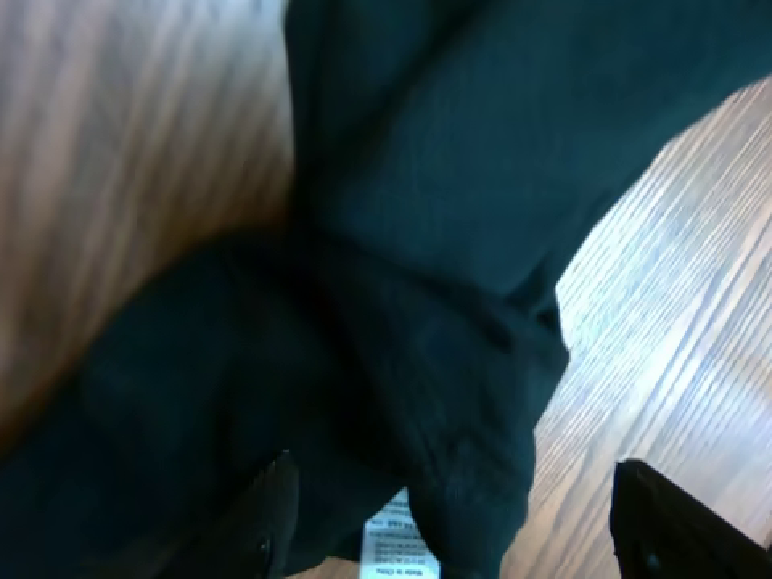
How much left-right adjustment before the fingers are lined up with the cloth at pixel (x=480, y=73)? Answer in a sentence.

Measured left/right from the fingertips, the cloth at pixel (x=480, y=73) sits 0.7 cm to the right.

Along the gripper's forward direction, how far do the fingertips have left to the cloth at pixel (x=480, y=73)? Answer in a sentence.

The axial distance from the jaws to the cloth at pixel (x=480, y=73) is 8.2 cm.

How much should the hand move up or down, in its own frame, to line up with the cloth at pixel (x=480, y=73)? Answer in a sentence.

In the wrist view, the vertical jog that puts the tool tip in line with the cloth at pixel (x=480, y=73) is 6.3 cm up.

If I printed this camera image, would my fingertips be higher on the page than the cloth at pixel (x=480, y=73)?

No.

